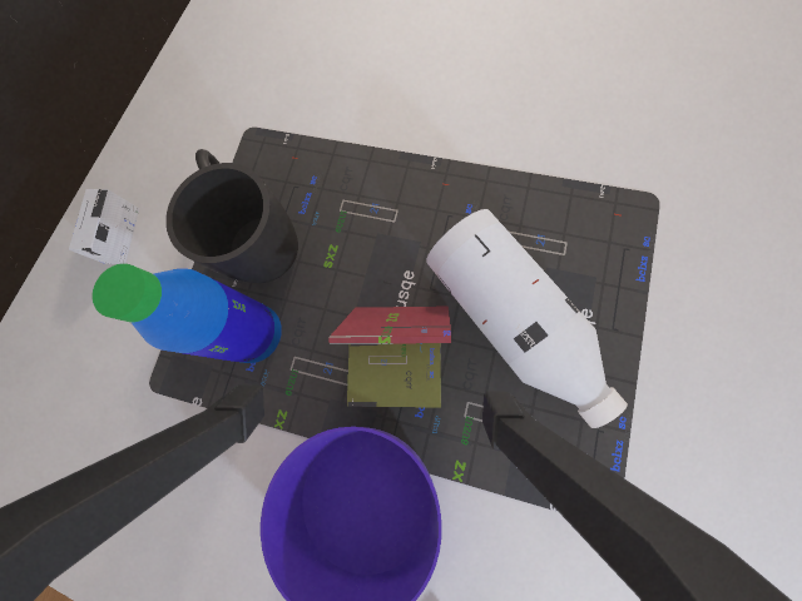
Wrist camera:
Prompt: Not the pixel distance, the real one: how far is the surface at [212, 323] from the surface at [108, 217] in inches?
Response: 8.3 inches.

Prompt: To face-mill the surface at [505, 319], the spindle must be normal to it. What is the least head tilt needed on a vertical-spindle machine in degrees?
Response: 37 deg.

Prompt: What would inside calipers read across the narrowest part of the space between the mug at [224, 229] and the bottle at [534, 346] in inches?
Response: 4.7 inches.

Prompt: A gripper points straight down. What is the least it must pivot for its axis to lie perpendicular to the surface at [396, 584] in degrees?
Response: 83 deg.

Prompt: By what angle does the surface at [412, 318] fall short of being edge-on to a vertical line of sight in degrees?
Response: 26 deg.

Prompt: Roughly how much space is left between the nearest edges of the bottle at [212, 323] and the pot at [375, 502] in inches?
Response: 3.4 inches.

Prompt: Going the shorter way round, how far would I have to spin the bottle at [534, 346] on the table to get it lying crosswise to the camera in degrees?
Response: 54 deg.

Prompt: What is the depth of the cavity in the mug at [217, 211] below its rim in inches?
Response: 3.0 inches.

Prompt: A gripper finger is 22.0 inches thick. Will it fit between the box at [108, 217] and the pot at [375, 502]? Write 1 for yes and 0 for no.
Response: 0

